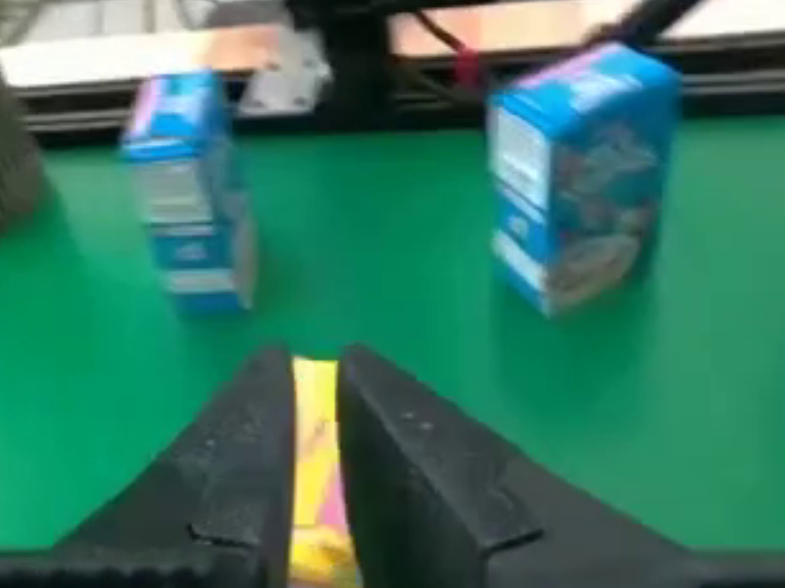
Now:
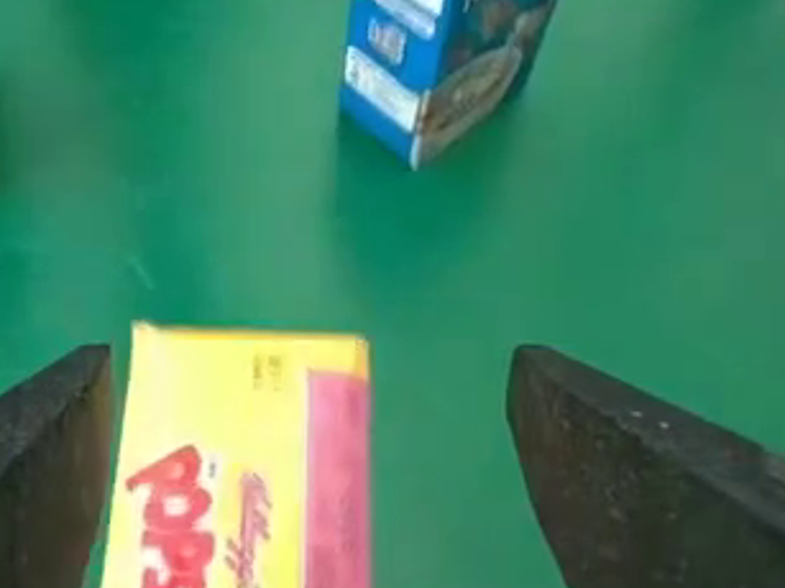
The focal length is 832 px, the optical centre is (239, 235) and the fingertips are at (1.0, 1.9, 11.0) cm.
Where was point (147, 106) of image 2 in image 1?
[374, 258]
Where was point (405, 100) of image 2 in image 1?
[533, 268]
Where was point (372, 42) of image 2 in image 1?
[509, 225]
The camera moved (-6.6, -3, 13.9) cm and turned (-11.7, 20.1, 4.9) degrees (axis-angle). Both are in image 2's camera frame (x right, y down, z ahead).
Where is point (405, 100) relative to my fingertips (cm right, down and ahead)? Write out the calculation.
Same point in image 1: (533, 268)
Lens distortion: small
Without the rotation = (533, 268) rotated by (11.7, -20.1, -4.9) degrees = (226, 86)
Disparity in x = 226 − 405 = -179 px
Pixels from centre = 226 − 239 = -13 px
Depth = (focal length × move right − pixels from centre × move ahead) ÷ disparity = (832 × (-6.6) − (-13) × 13.9) ÷ (-179) = (-5491.2 − (-180.7)) ÷ (-179) = -5310.5 ÷ (-179) = 29.7 cm
Right of the camera = (x − centre x) × depth ÷ focal length = (405 − 239) × 29.7 ÷ 832 = 5.9 cm
Down from the camera = (y − centre y) × depth ÷ focal length = (100 − 235) × 29.7 ÷ 832 = -4.8 cm
From the fingertips = (right, down, depth) − fingertips = (5.9, -4.8, 29.7) − (1.0, 1.9, 11.0) = (4.9, -6.7, 18.7) cm
Would closing now pinch that exact spot? no
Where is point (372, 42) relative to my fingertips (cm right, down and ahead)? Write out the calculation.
Same point in image 1: (509, 225)
Lens distortion: small
Without the rotation = (509, 225) rotated by (11.7, -20.1, -4.9) degrees = (201, 45)
Disparity in x = 201 − 372 = -171 px
Pixels from centre = 201 − 239 = -38 px
Depth = (focal length × move right − pixels from centre × move ahead) ÷ disparity = (832 × (-6.6) − (-38) × 13.9) ÷ (-171) = (-5491.2 − (-528.2)) ÷ (-171) = -4963 ÷ (-171) = 29.0 cm
Right of the camera = (x − centre x) × depth ÷ focal length = (372 − 239) × 29.0 ÷ 832 = 4.6 cm
Down from the camera = (y − centre y) × depth ÷ focal length = (42 − 235) × 29.0 ÷ 832 = -6.7 cm
From the fingertips = (right, down, depth) − fingertips = (4.6, -6.7, 29.0) − (1.0, 1.9, 11.0) = (3.6, -8.6, 18.0) cm
Would closing now pinch that exact spot? no
